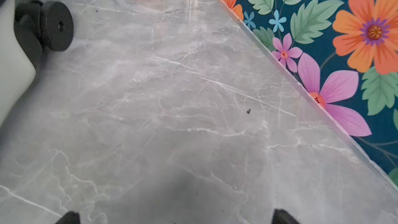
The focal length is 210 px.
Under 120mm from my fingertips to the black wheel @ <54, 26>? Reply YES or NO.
NO
